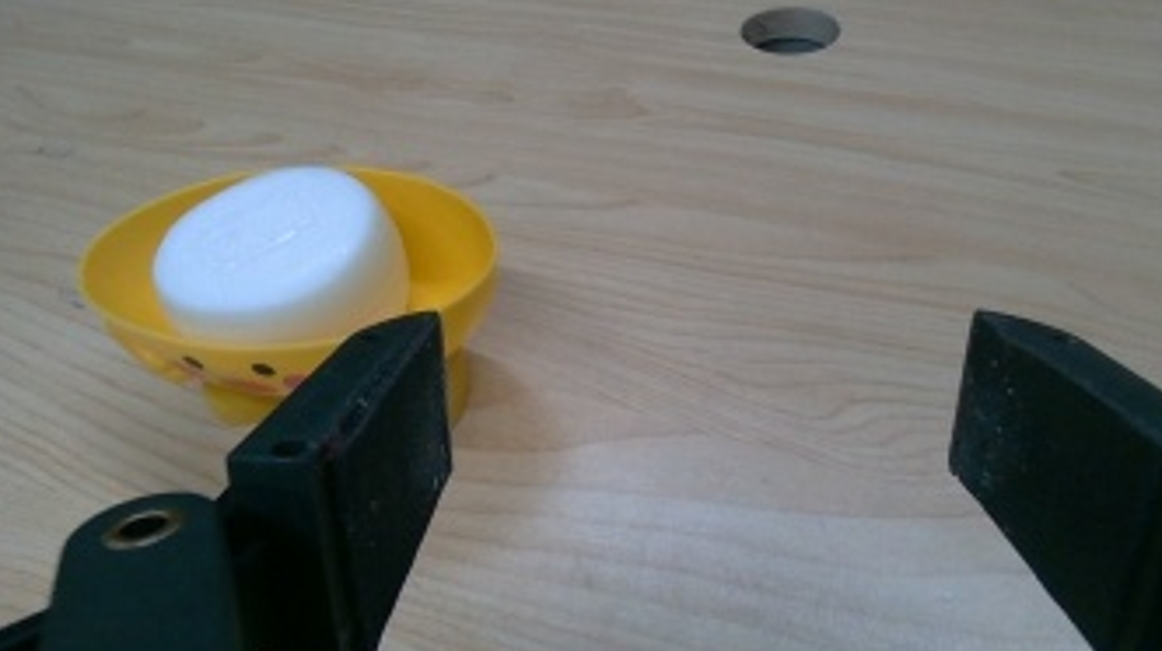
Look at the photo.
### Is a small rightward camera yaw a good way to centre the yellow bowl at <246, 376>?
no

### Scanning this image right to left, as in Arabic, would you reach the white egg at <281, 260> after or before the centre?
after

